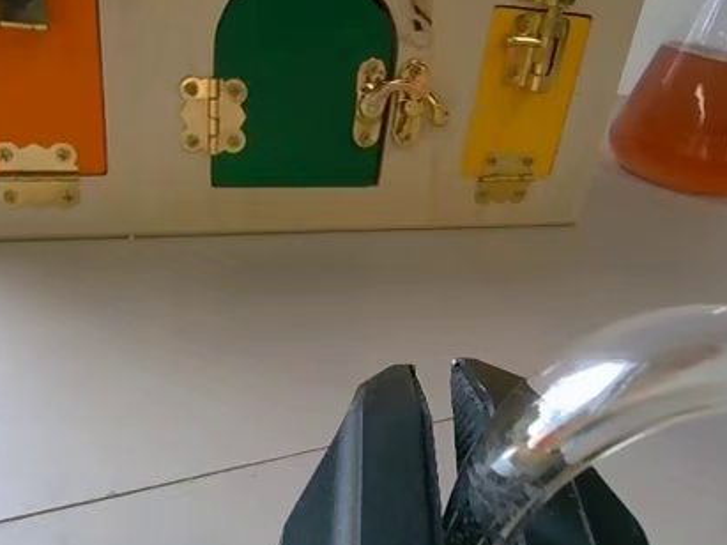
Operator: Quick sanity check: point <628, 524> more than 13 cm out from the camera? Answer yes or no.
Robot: no
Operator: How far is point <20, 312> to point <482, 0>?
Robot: 19.5 cm
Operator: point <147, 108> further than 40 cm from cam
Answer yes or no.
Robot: no
